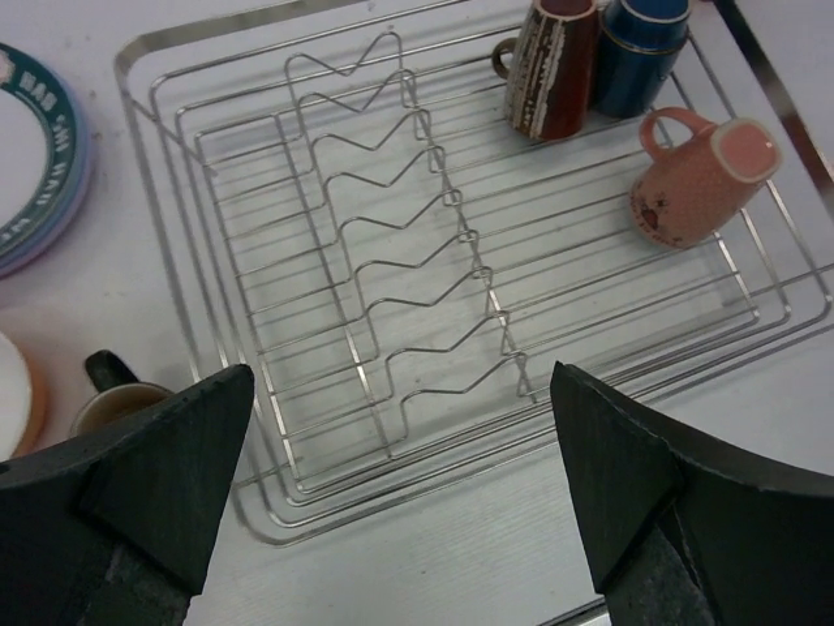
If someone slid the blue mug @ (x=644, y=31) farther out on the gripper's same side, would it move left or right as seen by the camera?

right

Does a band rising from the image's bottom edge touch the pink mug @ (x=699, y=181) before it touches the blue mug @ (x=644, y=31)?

yes

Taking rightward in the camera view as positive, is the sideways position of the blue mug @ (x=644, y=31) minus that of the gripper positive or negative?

positive

